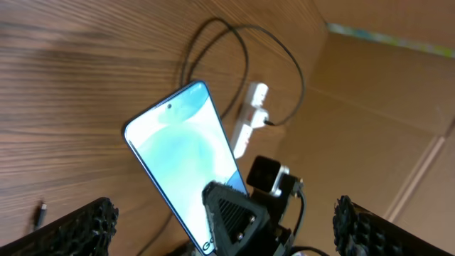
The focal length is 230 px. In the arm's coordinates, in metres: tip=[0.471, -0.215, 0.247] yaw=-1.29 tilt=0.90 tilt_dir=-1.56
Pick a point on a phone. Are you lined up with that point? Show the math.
Phone: at (175, 139)
Where the gripper would land if lowered vertically: (25, 59)
Offset right in the image ~ 0.037 m
Offset up in the image ~ -0.029 m
Image right, in the arm's axes = (cos(yaw), sin(yaw)) = (cos(-1.29), sin(-1.29)) = (0.277, -0.961)
Image up, in the arm's axes = (-sin(yaw), cos(yaw)) = (0.961, 0.277)
Move = offset right * image right + offset up * image up = 0.037 * (0.277, -0.961) + (-0.029) * (0.961, 0.277) = (-0.018, -0.044) m
Target = tip + move = (0.471, -0.215) + (-0.018, -0.044) = (0.453, -0.259) m
Distance to move = sqrt((-0.018)**2 + (-0.044)**2) = 0.048 m
Lined up (within 0.02 m)? 0.048 >= 0.02, so no
